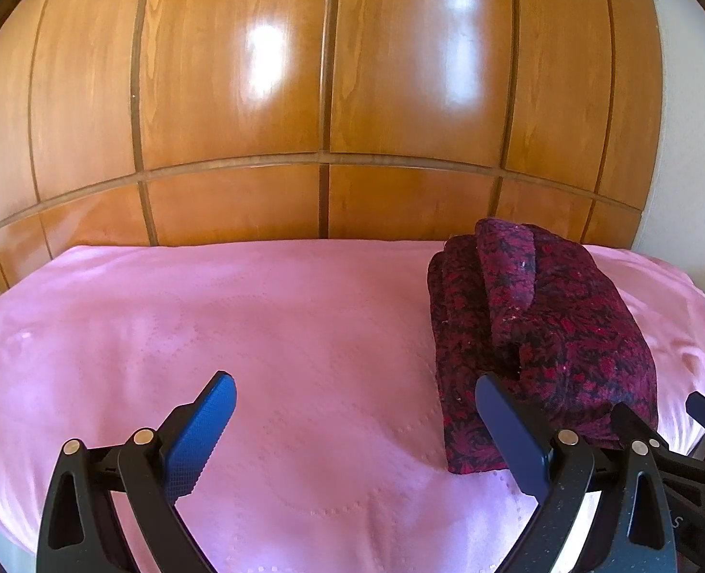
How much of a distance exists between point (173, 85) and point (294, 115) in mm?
262

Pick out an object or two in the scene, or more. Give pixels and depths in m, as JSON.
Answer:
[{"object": "wooden wardrobe", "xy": [328, 92], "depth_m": 0.476}, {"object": "pink bedspread", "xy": [261, 319], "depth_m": 0.345}, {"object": "folded garment", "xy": [540, 328], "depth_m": 0.144}]

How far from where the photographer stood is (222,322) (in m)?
0.33

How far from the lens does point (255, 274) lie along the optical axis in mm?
435

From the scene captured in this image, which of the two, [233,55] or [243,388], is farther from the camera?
[233,55]

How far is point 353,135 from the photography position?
0.53 m

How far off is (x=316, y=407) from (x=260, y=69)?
56.0 cm

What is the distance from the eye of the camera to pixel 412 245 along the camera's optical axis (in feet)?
1.78

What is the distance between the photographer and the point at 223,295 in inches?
14.97

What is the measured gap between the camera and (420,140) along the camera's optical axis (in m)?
0.56

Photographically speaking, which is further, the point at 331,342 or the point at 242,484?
the point at 331,342

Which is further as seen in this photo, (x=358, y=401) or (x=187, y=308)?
(x=187, y=308)

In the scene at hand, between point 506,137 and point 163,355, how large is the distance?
77.2 cm

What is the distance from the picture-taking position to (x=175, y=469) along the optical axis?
6.1cm

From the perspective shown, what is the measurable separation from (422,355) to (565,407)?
183mm

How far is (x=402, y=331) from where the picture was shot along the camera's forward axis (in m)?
0.34

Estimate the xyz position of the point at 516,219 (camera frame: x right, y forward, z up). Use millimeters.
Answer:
(438, 697, 181)

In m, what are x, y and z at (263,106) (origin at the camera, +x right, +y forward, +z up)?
(-0.169, 0.470, 0.342)
